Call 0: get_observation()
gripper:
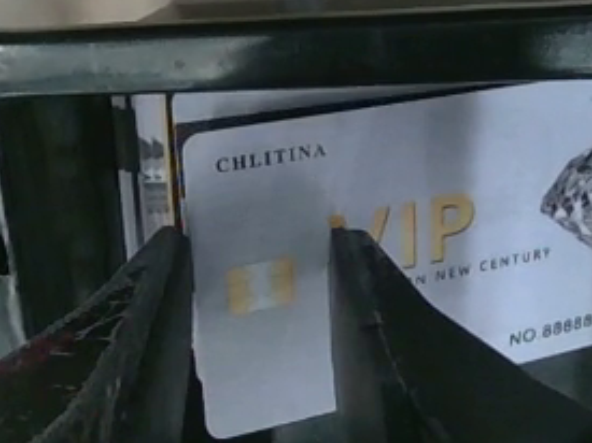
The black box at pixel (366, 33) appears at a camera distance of 0.133 m.
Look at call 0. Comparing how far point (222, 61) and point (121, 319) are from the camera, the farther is point (222, 61).
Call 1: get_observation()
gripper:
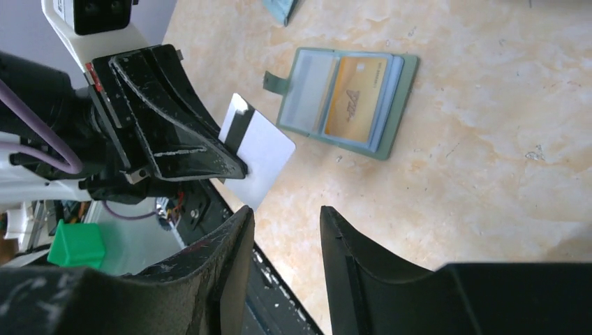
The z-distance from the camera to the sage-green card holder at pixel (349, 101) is 0.320 m.
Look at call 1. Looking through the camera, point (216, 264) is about 0.080 m away.
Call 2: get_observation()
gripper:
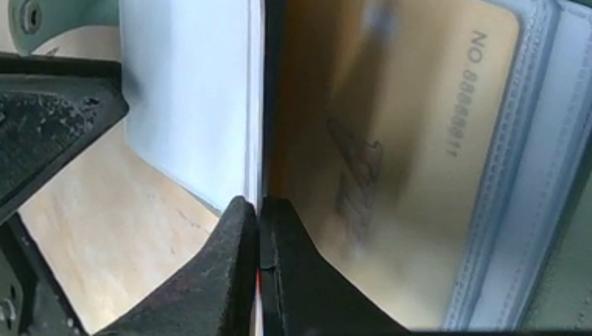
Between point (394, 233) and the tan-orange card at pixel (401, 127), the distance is 0.024 m.
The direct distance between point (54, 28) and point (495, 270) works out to 0.145 m.
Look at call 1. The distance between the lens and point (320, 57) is 0.351 m.
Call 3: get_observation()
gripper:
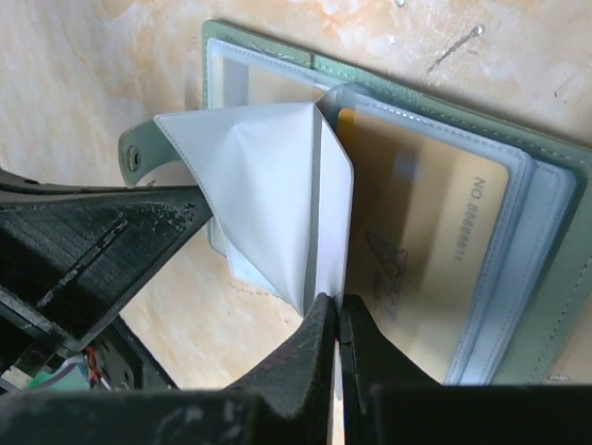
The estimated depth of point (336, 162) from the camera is 0.144 m.
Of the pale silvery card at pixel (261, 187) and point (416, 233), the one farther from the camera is the pale silvery card at pixel (261, 187).
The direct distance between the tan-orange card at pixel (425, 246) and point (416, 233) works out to 0.005 m.
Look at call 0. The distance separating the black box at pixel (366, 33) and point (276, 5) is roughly 0.074 m.
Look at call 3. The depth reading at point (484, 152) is 0.113 m.
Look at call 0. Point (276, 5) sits 0.202 m from the camera.
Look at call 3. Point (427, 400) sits 0.032 m from the camera.
